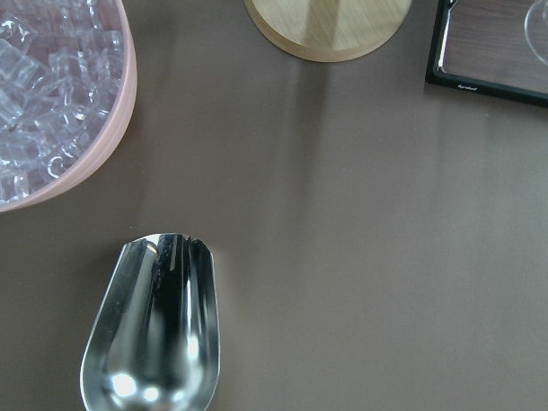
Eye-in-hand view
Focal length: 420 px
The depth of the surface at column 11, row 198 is 0.266 m.
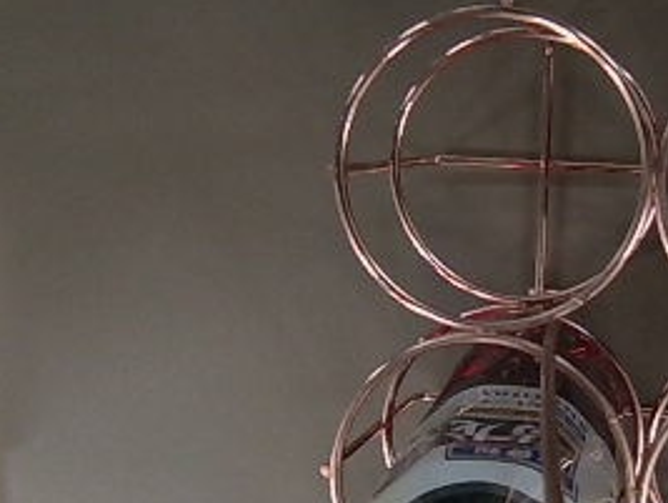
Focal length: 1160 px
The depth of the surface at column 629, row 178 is 0.409 m.
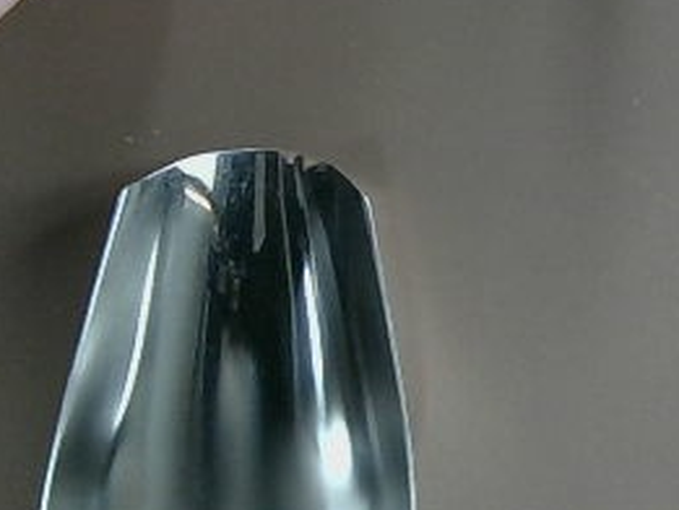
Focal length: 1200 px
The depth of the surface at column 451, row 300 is 0.359 m.
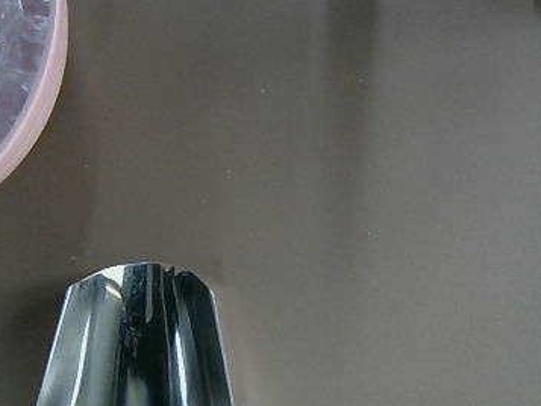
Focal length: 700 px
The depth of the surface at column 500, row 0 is 0.366 m.
